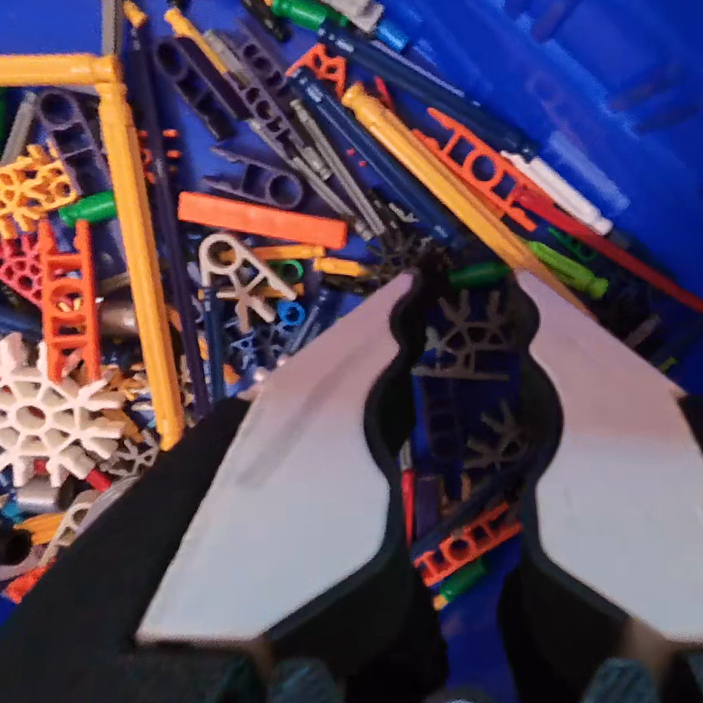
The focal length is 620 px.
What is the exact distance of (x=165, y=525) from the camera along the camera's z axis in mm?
81

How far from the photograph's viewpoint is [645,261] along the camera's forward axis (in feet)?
0.485

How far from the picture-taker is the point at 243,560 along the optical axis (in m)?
0.074

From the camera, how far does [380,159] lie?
0.478 feet

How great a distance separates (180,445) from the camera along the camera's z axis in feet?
0.306

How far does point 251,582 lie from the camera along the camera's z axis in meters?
0.072
